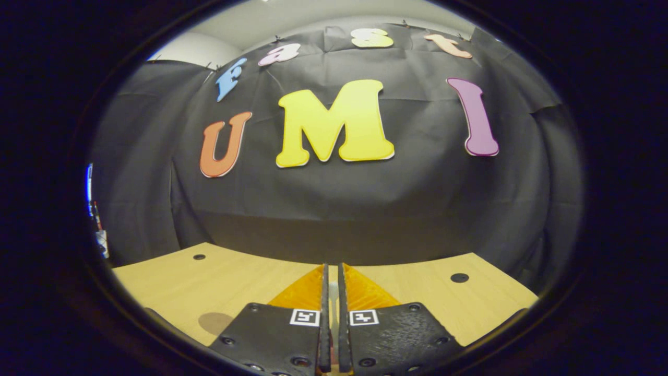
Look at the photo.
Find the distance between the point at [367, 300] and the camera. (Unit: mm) roughly 81 millimetres
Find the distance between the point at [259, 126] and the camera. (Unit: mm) roughly 510 millimetres
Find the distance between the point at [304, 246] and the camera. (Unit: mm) roughly 484 millimetres
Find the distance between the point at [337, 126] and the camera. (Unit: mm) roughly 453 millimetres
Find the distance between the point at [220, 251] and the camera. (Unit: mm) roughly 525 millimetres
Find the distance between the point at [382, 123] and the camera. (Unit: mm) roughly 422 millimetres
